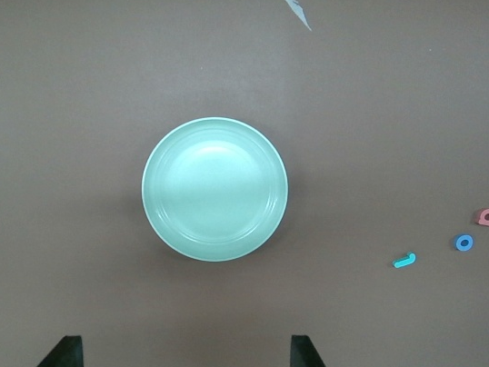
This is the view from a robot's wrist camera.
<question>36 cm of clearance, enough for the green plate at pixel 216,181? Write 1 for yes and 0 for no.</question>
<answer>1</answer>
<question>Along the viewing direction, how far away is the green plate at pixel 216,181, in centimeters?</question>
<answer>49.3</answer>
